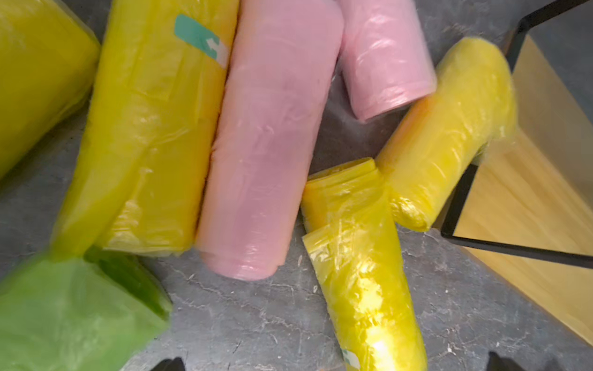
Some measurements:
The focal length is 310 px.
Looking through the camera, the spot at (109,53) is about 0.14 metres away.
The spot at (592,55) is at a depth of 0.34 metres.
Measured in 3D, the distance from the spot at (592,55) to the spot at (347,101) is 0.35 metres.
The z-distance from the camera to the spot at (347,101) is 0.22 metres.
